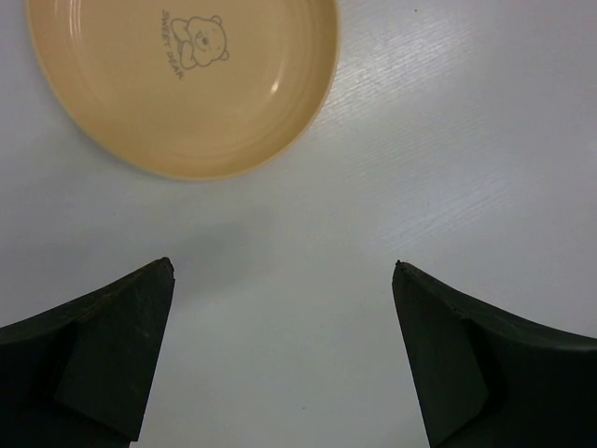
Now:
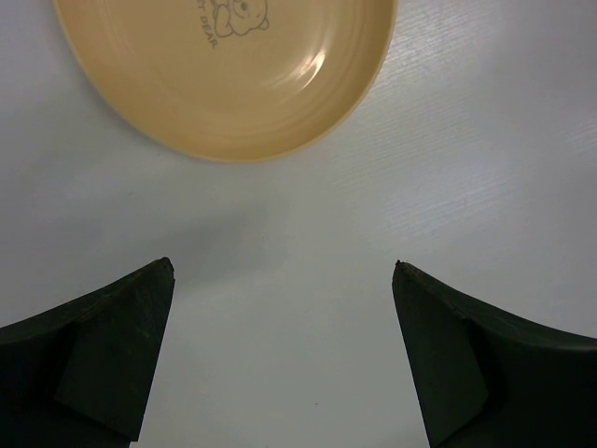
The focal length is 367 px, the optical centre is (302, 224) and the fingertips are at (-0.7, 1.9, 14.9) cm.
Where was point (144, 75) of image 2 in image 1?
[120, 108]
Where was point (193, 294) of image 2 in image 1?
[187, 305]
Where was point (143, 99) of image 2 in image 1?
[120, 130]
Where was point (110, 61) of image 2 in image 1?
[89, 98]
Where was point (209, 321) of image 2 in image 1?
[203, 331]
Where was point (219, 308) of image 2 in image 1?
[212, 317]
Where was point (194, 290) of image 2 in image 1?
[188, 301]
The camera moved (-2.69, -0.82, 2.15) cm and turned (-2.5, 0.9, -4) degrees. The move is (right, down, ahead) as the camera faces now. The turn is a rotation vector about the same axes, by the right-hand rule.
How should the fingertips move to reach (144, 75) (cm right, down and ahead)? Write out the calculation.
Match in image 1: (120, 108)
Lens distortion: small
Corrected for the turn = (120, 108) rotated by (2.5, -0.9, 4) degrees = (119, 76)
Parallax in x = 119 - 144 = -25 px
Pixels from centre = 119 - 302 = -183 px
Depth = (focal length * move right - pixels from centre * move ahead) / parallax = (367 * (-2.69) - (-183) * 2.15) / (-25) = (-987.23 - (-393.45)) / (-25) = -593.78 / (-25) = 23.8 cm
Right of the camera: about -10.4 cm
Down from the camera: about -9.8 cm
From the fingertips = (right, down, depth) - fingertips = (-10.4, -9.8, 23.8) - (-0.7, 1.9, 14.9) = (-9.7, -11.7, 8.9) cm
If I closed now, would that point be between the fingertips? no
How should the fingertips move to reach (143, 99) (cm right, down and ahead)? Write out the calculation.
Match in image 1: (120, 130)
Lens distortion: small
Corrected for the turn = (120, 130) rotated by (2.5, -0.9, 4) degrees = (118, 99)
Parallax in x = 118 - 143 = -25 px
Pixels from centre = 118 - 302 = -184 px
Depth = (focal length * move right - pixels from centre * move ahead) / parallax = (367 * (-2.69) - (-184) * 2.15) / (-25) = (-987.23 - (-395.6)) / (-25) = -591.63 / (-25) = 23.7 cm
Right of the camera = (x - centre x) * depth / focal length = (143 - 302) * 23.7 / 367 = -10.3 cm
Down from the camera = (y - centre y) * depth / focal length = (99 - 224) * 23.7 / 367 = -8.1 cm
From the fingertips = (right, down, depth) - fingertips = (-10.3, -8.1, 23.7) - (-0.7, 1.9, 14.9) = (-9.6, -10.0, 8.8) cm
If I closed now, would that point be between the fingertips? no
